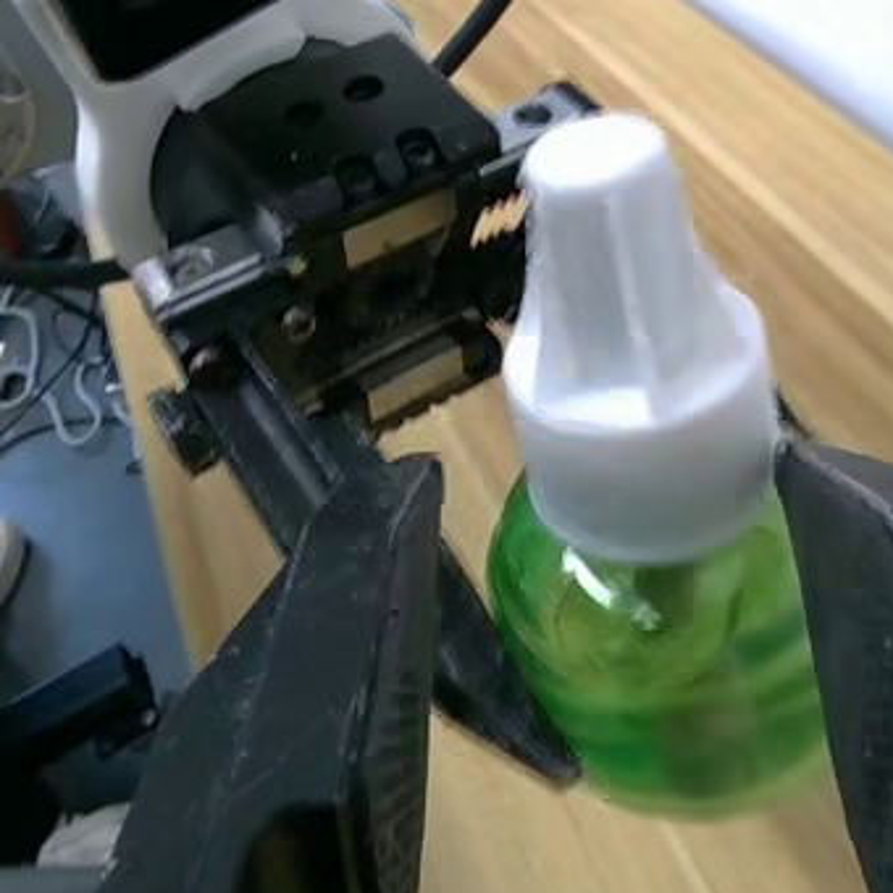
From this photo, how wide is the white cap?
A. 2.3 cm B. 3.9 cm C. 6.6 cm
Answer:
A
